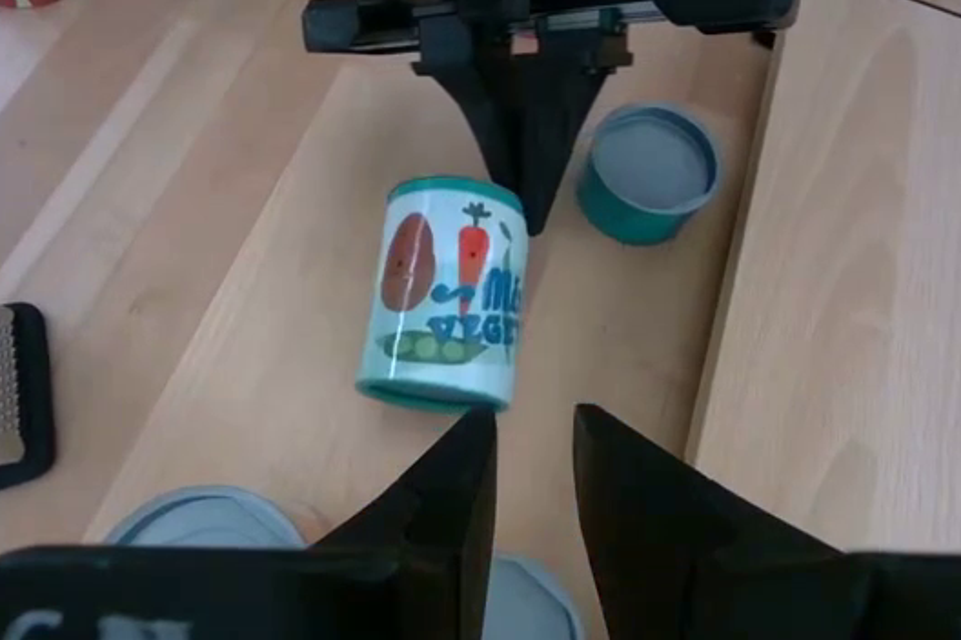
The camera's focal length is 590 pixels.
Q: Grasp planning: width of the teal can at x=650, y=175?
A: 0.073 metres
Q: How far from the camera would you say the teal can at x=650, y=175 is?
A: 0.285 metres
